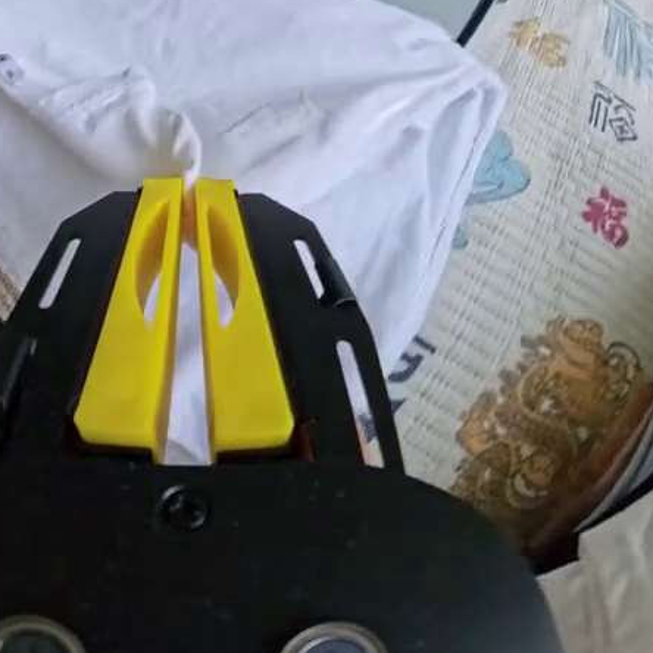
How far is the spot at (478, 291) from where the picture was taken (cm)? 38.0
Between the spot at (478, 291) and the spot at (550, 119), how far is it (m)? 0.238
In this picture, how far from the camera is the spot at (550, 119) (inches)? 16.9
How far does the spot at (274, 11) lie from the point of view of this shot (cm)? 38.3
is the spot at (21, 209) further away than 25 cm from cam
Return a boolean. true
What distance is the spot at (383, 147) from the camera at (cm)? 36.9
